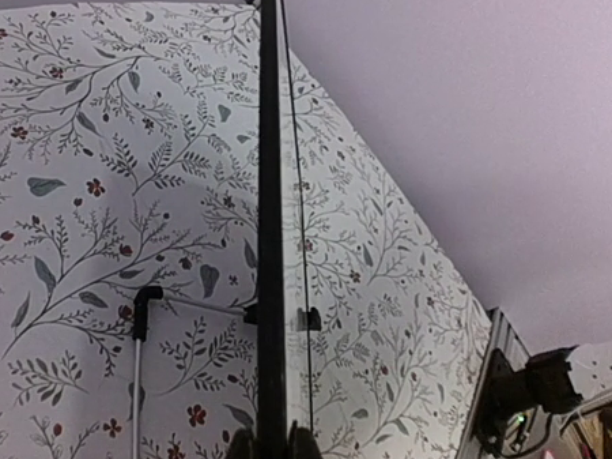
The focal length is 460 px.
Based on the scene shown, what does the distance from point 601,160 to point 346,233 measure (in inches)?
17.24

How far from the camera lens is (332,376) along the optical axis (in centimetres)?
43.7

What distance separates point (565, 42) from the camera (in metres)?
0.60

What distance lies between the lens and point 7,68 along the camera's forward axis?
340 mm

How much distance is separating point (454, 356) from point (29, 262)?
548mm

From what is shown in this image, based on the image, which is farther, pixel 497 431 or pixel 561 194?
pixel 561 194

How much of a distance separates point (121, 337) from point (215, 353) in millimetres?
82

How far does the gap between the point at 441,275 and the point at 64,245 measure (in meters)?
0.56

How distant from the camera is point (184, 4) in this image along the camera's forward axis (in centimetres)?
59.5

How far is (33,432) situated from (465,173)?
70.9 centimetres

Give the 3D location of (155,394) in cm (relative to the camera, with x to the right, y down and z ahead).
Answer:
(-10.6, 11.9, 30.7)

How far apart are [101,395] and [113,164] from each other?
20.1 cm

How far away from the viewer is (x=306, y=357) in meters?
0.43

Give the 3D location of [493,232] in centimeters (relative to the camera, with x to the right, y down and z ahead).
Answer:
(32.3, 0.7, 75.9)

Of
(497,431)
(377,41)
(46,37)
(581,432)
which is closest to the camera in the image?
(46,37)

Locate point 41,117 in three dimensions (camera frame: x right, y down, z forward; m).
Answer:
(-0.227, -0.095, 0.346)

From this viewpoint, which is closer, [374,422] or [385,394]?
[374,422]

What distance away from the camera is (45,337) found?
27.0 cm

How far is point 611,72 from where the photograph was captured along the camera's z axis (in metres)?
0.58

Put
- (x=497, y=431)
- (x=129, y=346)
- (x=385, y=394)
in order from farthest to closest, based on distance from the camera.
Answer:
1. (x=497, y=431)
2. (x=385, y=394)
3. (x=129, y=346)

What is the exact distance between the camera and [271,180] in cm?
11.6

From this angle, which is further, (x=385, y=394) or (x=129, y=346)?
(x=385, y=394)

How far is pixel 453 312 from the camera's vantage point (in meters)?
0.68
